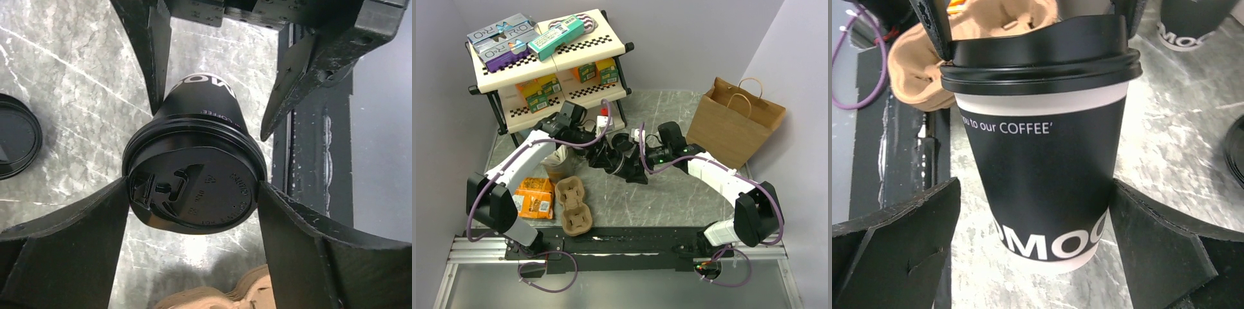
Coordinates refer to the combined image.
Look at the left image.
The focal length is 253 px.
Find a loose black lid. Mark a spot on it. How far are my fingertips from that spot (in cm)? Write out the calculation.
Where the fingertips would meet: at (195, 186), depth ≈ 14.9 cm
Loose black lid: at (16, 144), depth ≈ 28.0 cm
Forward = object depth - fingertip depth = 28.0 - 14.9 = 13.1 cm
Right of the fingertips ≈ -20.6 cm
Down from the fingertips ≈ -3.0 cm
Total distance = sqrt(forward^2 + right^2 + down^2) = sqrt(13.1^2 + (-20.6)^2 + (-3.0)^2) = 24.6 cm
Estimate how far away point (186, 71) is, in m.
0.383
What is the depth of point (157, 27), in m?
0.153
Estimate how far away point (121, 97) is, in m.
0.350
